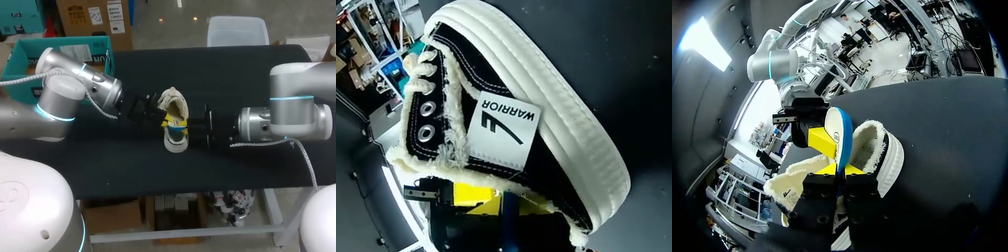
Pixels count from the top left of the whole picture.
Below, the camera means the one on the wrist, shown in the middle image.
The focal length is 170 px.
Q: Which object lies further away from the lens, the insole near (509, 245) or the table near (626, 27)?
A: the insole
Q: The table near (626, 27) is how far from the surface at (427, 38)? Roughly is fine.
A: about 0.14 m
Q: Camera distance of the surface at (557, 19)? Roughly is fine.
A: about 0.07 m
